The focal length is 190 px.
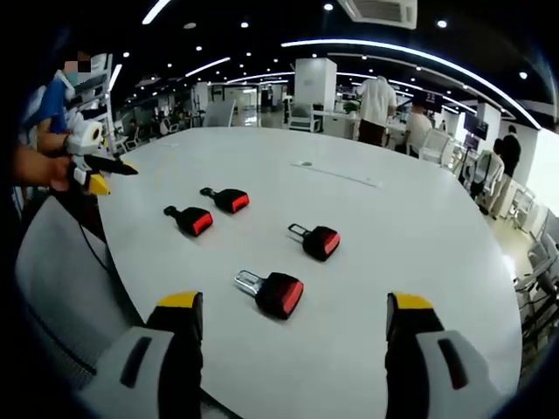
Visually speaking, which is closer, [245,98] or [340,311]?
[340,311]

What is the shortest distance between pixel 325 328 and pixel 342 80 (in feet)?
23.920

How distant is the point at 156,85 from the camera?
13.269 feet

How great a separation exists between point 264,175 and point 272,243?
0.934 feet

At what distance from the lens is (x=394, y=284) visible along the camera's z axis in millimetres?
229

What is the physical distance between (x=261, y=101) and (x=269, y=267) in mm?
6826

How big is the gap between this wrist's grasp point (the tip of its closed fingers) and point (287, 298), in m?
0.076

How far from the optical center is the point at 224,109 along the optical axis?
1.477 m

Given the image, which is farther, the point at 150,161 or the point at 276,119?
the point at 276,119

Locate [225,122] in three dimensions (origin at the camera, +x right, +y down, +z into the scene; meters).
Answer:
(-0.549, -0.821, 1.459)

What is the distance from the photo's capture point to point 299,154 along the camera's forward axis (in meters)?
0.722

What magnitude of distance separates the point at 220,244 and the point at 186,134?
4.677 ft

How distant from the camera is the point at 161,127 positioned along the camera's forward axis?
416.1 cm

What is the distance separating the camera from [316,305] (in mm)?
211

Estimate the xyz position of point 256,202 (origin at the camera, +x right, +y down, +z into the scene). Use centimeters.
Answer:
(-6.7, -2.3, 40.6)

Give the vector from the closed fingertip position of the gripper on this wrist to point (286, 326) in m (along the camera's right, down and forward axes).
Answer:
(-0.004, 0.071, 0.060)

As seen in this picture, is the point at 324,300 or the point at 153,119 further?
the point at 153,119

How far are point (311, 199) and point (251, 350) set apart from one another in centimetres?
33.4

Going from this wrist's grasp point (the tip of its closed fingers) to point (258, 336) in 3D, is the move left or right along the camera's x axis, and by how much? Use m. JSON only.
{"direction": "left", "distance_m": 0.035}

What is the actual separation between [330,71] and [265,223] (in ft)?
18.074

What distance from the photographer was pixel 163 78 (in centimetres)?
409.3

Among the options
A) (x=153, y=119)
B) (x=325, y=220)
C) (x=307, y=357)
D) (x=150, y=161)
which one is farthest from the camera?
(x=153, y=119)

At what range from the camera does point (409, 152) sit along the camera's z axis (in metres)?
2.012

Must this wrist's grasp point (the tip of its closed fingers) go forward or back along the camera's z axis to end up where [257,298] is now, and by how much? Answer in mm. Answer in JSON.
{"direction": "forward", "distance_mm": 75}

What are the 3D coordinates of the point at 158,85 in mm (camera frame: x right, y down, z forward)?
(-4497, -4481, 4092)

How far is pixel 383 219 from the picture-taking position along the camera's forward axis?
0.364 metres

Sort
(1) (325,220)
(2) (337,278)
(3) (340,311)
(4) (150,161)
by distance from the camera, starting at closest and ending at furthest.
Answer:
(3) (340,311)
(2) (337,278)
(1) (325,220)
(4) (150,161)
